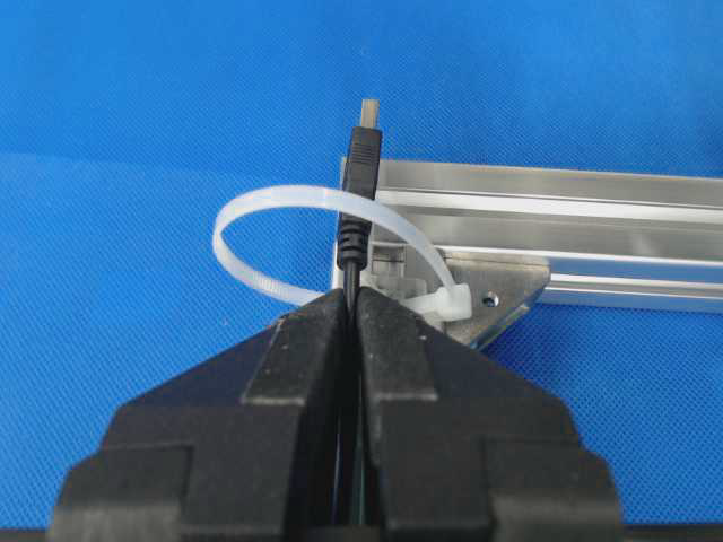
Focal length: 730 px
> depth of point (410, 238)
16.2 centimeters
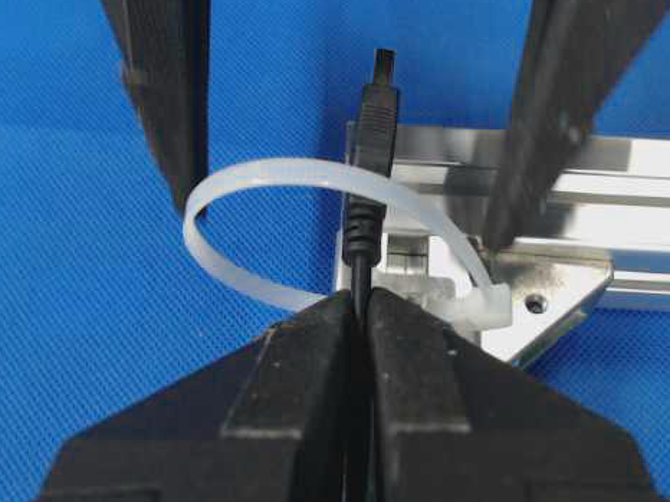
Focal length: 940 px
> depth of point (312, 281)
21.3 centimeters
